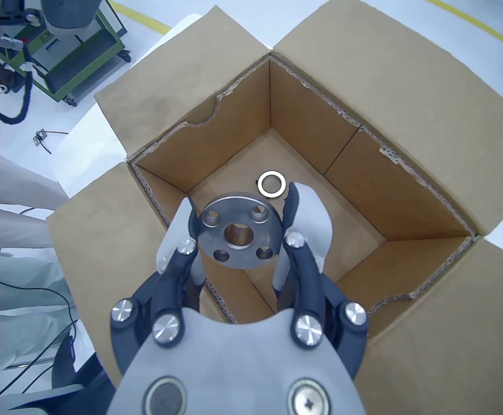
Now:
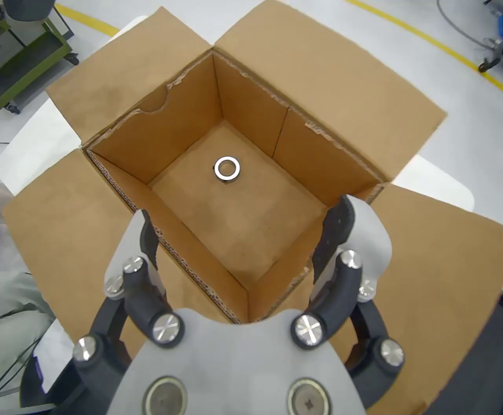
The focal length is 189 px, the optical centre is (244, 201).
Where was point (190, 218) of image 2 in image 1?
hidden
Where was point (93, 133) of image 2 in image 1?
[139, 147]
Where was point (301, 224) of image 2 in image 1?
[350, 256]
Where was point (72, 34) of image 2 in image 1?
[125, 32]
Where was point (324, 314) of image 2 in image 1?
on the gripper
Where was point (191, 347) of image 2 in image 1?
on the gripper
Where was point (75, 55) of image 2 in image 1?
[128, 52]
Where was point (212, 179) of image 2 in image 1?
[253, 194]
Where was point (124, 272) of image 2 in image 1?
on the gripper
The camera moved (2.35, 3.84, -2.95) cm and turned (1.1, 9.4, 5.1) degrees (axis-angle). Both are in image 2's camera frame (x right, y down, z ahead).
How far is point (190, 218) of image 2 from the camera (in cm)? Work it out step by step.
In image 1: hidden, so can't triangulate
Depth ≈ 35.8 cm
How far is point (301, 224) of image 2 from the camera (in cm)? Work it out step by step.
In image 1: (350, 256)
Lens distortion: small
Without the rotation = (350, 256) rotated by (-1.1, -9.4, -5.1) degrees = (317, 248)
Disparity in y = 248 − 224 = 24 px
Pixels from centre = 248 − 201 = 47 px
Depth = (focal length × move down − pixels from centre × move ahead) ÷ disparity = (189 × 3.84 − 47 × (-2.95)) ÷ 24 = (725.76 − (-138.65)) ÷ 24 = 864.41 ÷ 24 = 36.0 cm
